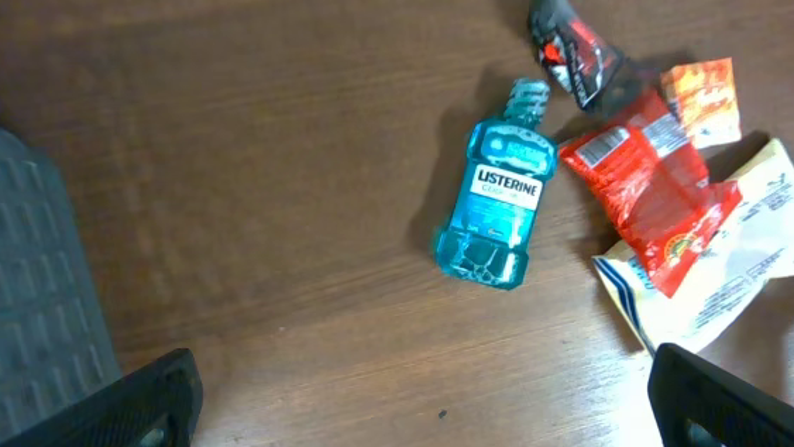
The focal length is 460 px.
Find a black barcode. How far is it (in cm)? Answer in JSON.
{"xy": [611, 138], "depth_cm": 39.1}
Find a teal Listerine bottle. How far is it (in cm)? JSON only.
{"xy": [485, 236], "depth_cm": 37.8}
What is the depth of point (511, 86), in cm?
41.2
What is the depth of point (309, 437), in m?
0.405
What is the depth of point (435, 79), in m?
0.404
